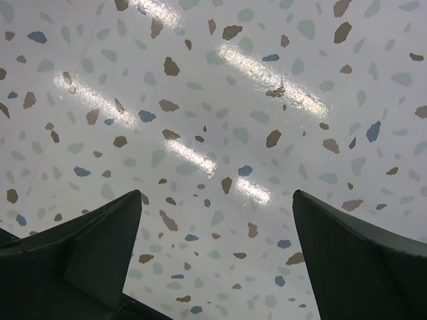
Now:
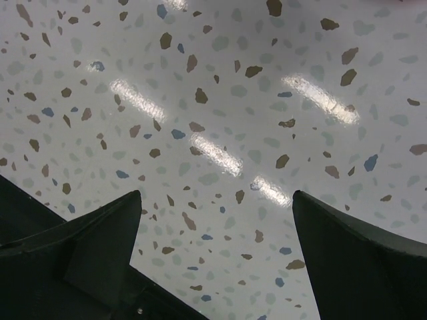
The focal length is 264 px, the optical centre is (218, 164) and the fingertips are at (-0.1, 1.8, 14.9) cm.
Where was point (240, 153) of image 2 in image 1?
[223, 133]
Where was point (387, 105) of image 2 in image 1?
[387, 63]
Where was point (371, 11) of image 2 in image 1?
out of view
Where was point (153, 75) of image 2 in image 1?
[110, 45]
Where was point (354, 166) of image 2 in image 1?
[355, 137]
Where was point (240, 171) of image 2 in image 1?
[225, 155]
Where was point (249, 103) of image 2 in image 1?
[229, 71]
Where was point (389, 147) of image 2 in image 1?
[393, 111]
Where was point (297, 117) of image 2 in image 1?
[287, 84]
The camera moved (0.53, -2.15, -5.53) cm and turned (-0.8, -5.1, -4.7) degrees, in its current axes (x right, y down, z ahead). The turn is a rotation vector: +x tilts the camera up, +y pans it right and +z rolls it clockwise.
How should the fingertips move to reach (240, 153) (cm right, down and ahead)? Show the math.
In image 1: (223, 133)
Lens distortion: small
With the camera's turn undone = (223, 133) rotated by (0.8, 5.1, 4.7) degrees = (249, 131)
Disparity in y = 131 - 153 = -22 px
Pixels from centre = 131 - 164 = -33 px
Depth = (focal length * move down - pixels from centre * move ahead) / disparity = (264 * (-2.15) - (-33) * (-5.53)) / (-22) = (-567.6 - 182.49) / (-22) = -750.09 / (-22) = 34.1 cm
Right of the camera = (x - centre x) * depth / focal length = (240 - 218) * 34.1 / 264 = 2.8 cm
Down from the camera = (y - centre y) * depth / focal length = (153 - 164) * 34.1 / 264 = -1.4 cm
Offset = (right, down, depth) - fingertips = (2.8, -1.4, 34.1) - (-0.1, 1.8, 14.9) = (2.9, -3.2, 19.2) cm
If I closed now, would that point be between the fingertips? no
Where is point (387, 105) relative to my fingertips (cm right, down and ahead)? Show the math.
In image 1: (387, 63)
Lens distortion: small
With the camera's turn undone = (387, 63) rotated by (0.8, 5.1, 4.7) degrees = (432, 68)
Disparity in x = 432 - 387 = 45 px
Pixels from centre = 432 - 218 = 214 px
Depth = (focal length * move right - pixels from centre * move ahead) / disparity = (264 * 0.53 - 214 * (-5.53)) / 45 = (139.92 - (-1183.42)) / 45 = 1323.34 / 45 = 29.4 cm
Right of the camera ≈ 19.1 cm
Down from the camera ≈ -6.6 cm
Offset = (right, down, depth) - fingertips = (19.1, -6.6, 29.4) - (-0.1, 1.8, 14.9) = (19.2, -8.4, 14.5) cm
If I closed now, would that point be between the fingertips? no
